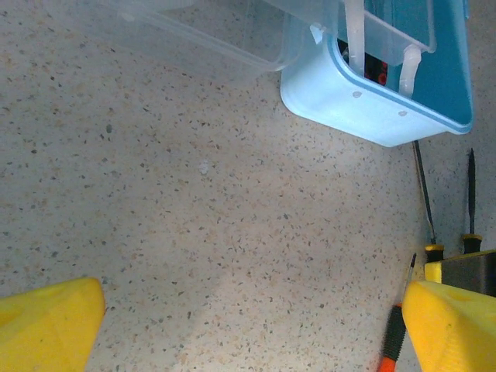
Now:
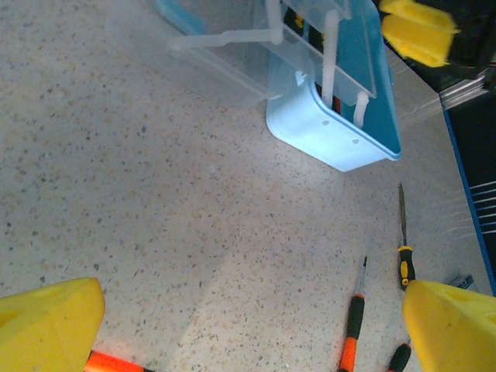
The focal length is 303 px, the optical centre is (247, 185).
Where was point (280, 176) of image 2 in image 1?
[300, 163]
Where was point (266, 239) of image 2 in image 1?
[278, 249]
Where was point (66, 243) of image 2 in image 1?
[13, 288]
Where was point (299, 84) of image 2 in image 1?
[317, 43]
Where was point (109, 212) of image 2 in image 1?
[67, 242]
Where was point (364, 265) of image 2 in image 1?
[412, 263]
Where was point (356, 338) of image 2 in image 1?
[394, 357]
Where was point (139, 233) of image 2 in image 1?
[107, 263]
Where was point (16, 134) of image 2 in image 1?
out of view
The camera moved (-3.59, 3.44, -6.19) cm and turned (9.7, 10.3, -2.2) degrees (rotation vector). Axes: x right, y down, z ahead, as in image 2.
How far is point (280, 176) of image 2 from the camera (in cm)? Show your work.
In image 1: (300, 163)
Lens distortion: small
Without the rotation = (300, 163) rotated by (-9.7, -10.3, 2.2) degrees = (245, 215)
Shift in y = 215 − 176 = 39 px
Pixels from centre = 215 − 185 = 30 px
Depth = (focal length × move down − pixels from centre × move ahead) ÷ shift = (303 × 3.44 − 30 × (-6.19)) ÷ 39 = (1042.32 − (-185.7)) ÷ 39 = 1228.02 ÷ 39 = 31.5 cm
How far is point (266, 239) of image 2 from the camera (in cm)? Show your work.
In image 1: (278, 249)
Lens distortion: small
Without the rotation = (278, 249) rotated by (-9.7, -10.3, 2.2) degrees = (220, 305)
Shift in y = 305 − 239 = 66 px
Pixels from centre = 305 − 185 = 120 px
Depth = (focal length × move down − pixels from centre × move ahead) ÷ shift = (303 × 3.44 − 120 × (-6.19)) ÷ 66 = (1042.32 − (-742.8)) ÷ 66 = 1785.12 ÷ 66 = 27.0 cm
